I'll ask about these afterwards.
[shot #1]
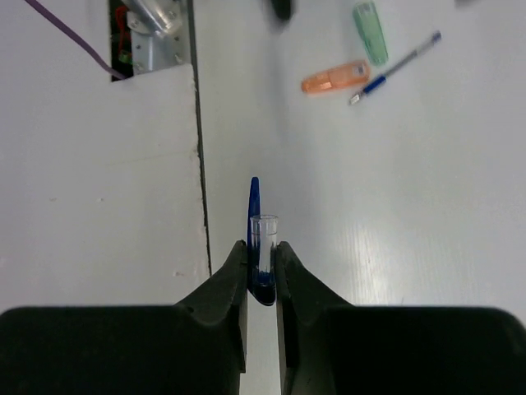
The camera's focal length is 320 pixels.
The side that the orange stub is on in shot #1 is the right.
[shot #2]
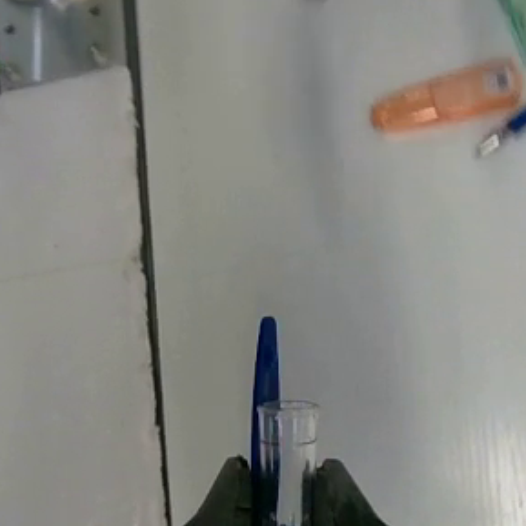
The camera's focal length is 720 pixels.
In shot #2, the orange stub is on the right.
